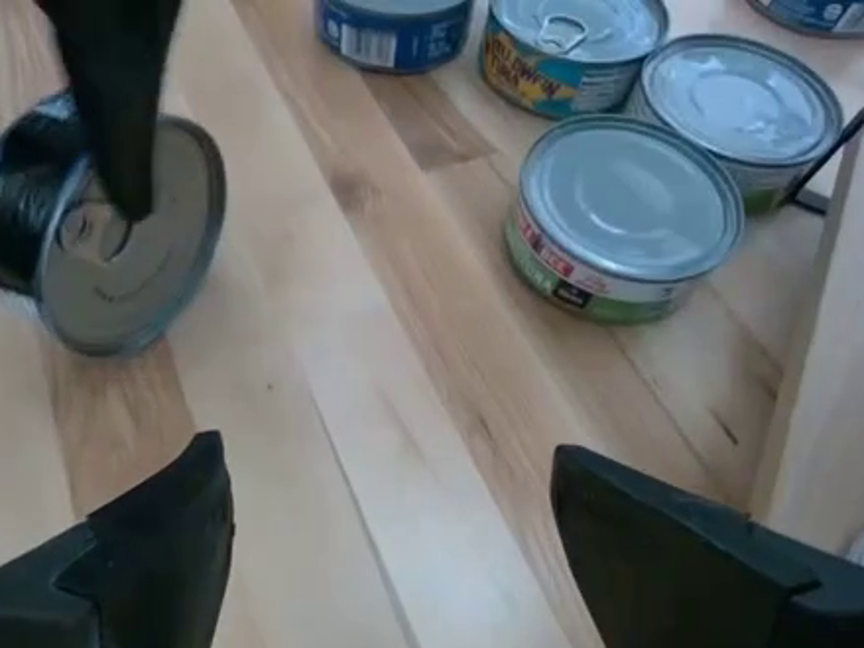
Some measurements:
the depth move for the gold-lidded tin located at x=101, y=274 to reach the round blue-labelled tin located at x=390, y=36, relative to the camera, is farther
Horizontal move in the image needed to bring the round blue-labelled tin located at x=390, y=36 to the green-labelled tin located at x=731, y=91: right.
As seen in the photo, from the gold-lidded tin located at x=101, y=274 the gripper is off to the right.
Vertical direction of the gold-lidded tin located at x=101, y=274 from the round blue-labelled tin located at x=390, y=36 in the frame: down
